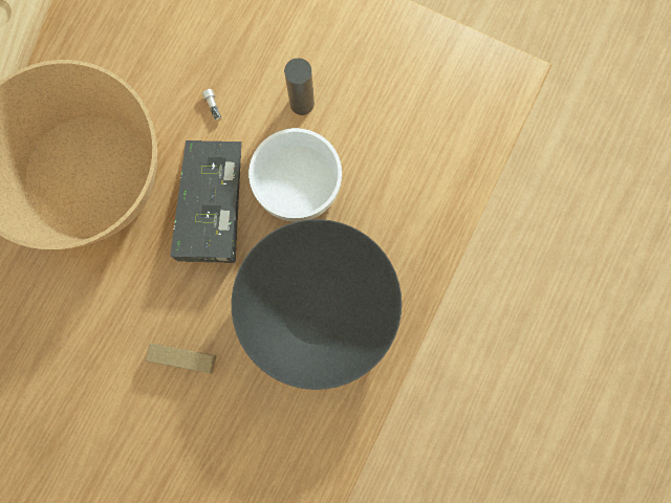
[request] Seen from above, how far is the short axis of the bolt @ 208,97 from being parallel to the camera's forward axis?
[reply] Around 68 degrees
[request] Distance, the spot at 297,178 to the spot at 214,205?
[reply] Around 0.085 m
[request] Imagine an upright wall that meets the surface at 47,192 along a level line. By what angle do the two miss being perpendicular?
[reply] Around 0 degrees
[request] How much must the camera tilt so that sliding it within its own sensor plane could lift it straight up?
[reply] Around 81 degrees
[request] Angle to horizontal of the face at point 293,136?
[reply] Around 85 degrees
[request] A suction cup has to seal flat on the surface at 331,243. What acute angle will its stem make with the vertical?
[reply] Around 47 degrees
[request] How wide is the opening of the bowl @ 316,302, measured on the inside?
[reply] Around 0.148 m
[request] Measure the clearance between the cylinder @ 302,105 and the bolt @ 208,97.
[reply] Around 0.069 m
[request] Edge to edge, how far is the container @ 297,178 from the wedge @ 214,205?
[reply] Around 0.016 m
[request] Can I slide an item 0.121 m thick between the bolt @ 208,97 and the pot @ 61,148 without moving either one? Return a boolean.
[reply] False
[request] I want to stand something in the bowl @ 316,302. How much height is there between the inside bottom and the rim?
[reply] Around 0.056 m
